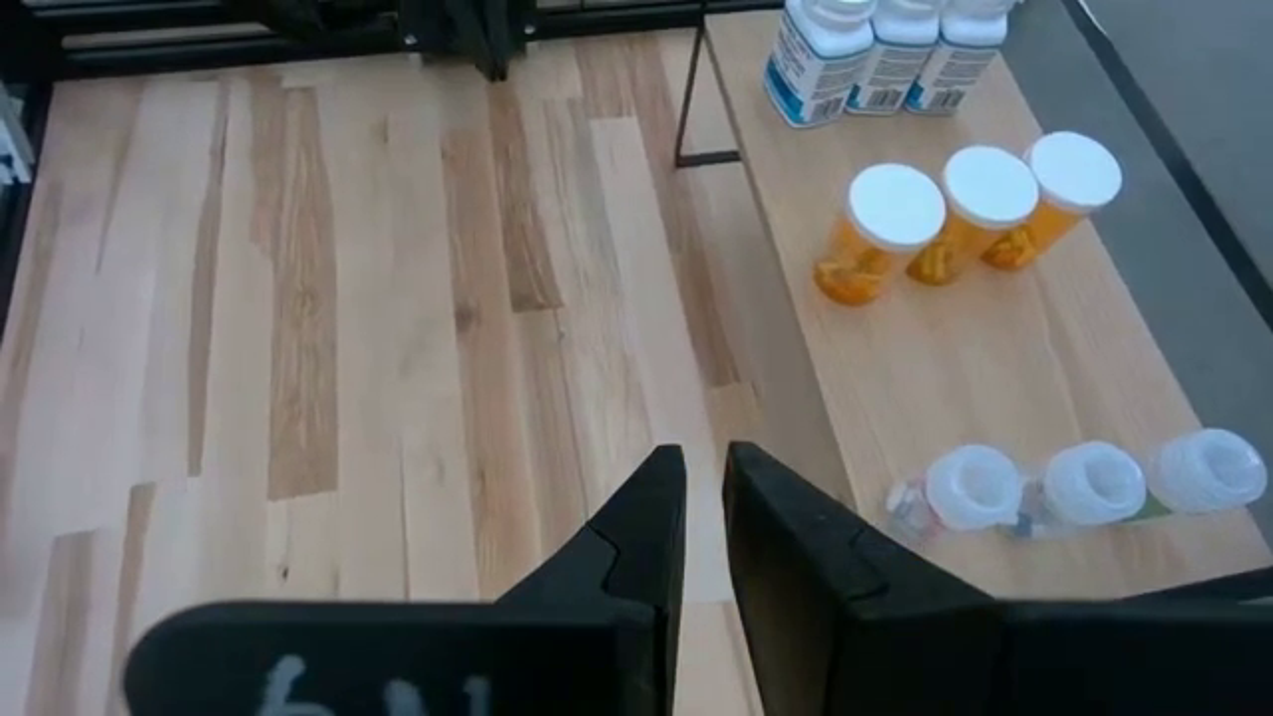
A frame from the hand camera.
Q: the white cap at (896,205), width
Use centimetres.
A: roughly 4.6 cm
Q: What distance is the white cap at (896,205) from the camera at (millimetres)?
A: Somewhere near 300 mm.
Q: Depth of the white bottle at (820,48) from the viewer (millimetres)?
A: The white bottle at (820,48) sits about 357 mm away.
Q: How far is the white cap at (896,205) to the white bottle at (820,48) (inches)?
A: Approximately 4.6 in.
